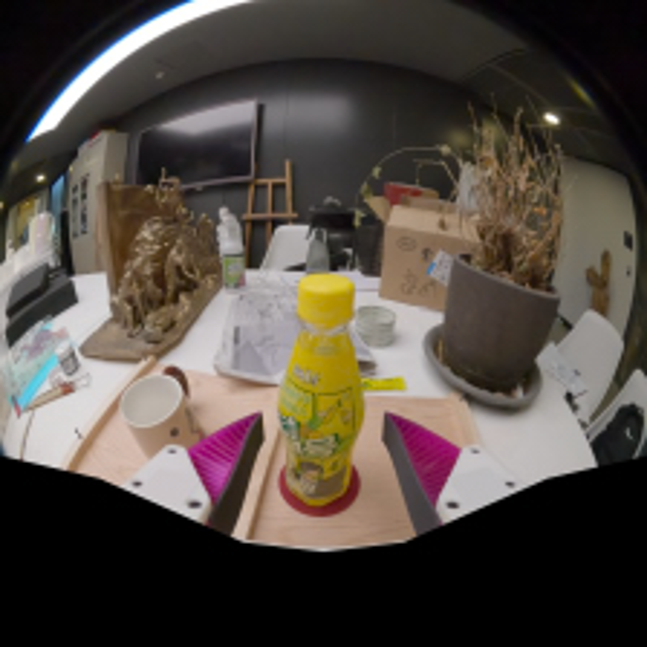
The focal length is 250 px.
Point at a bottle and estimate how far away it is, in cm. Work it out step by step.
Position in the image: (319, 394)
Opposite edges: (281, 389), (359, 389)
Size in the image = 359 − 281 = 78 px
True size ≈ 4.9 cm
Depth = focal length × true size ÷ size in the image = 250 × 4.9 ÷ 78 = 15.7 cm
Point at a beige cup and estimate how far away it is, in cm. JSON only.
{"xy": [157, 408], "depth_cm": 25.5}
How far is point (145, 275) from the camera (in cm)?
44.2
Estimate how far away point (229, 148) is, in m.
1.840
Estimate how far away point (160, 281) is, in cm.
53.5
